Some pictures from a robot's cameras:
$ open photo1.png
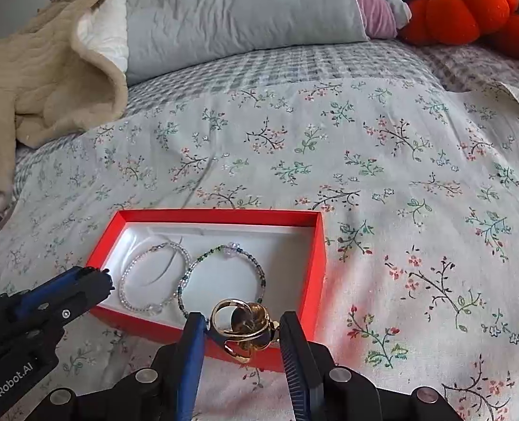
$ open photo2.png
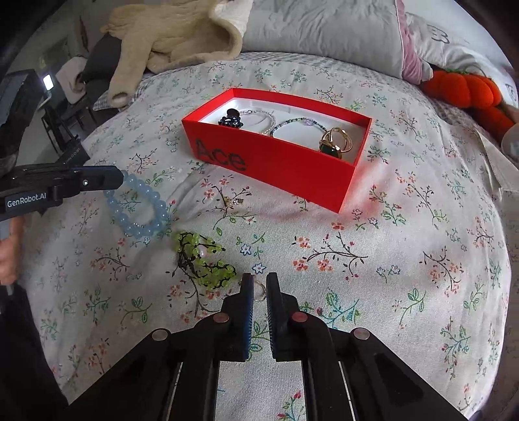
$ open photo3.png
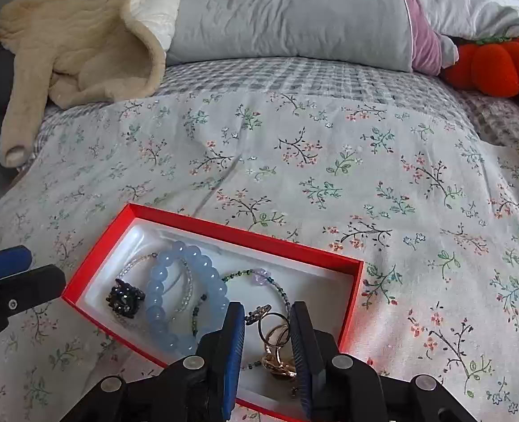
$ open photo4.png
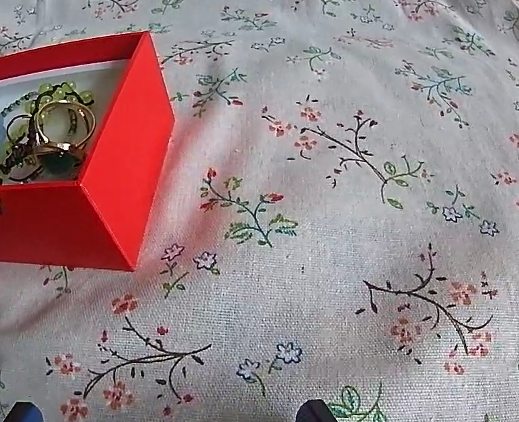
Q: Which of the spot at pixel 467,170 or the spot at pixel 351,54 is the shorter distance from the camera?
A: the spot at pixel 467,170
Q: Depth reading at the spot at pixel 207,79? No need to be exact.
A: 232 mm
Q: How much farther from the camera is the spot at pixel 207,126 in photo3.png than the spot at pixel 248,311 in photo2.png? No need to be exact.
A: 277 mm
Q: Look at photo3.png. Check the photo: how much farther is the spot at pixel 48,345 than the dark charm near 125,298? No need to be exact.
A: 23 mm
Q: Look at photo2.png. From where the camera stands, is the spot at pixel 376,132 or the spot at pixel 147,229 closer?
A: the spot at pixel 147,229
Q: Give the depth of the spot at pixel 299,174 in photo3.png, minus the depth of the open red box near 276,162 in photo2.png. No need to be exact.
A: 148 mm
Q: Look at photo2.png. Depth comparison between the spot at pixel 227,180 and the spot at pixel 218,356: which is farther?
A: the spot at pixel 227,180
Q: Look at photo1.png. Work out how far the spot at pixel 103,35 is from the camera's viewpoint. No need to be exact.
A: 548 mm
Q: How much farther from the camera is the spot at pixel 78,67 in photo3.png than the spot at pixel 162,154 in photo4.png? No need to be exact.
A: 486 mm
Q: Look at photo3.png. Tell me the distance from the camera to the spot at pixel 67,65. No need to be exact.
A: 670 mm
